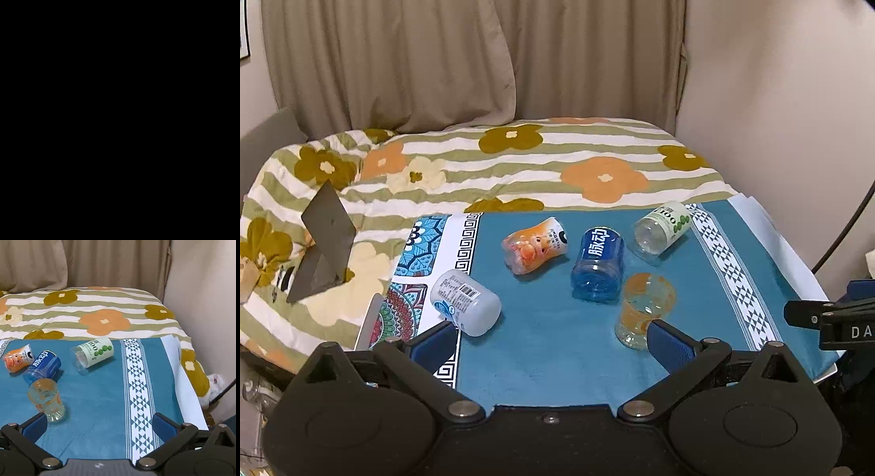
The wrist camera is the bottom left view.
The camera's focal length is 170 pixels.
grip width for the white-green cup at [94, 352] (cm): 6.0
the blue cup at [43, 368] est. width (cm): 6.0
the blue cup at [43, 368] longest visible dimension (cm): 9.9
true length of the white-green cup at [94, 352] (cm): 11.7
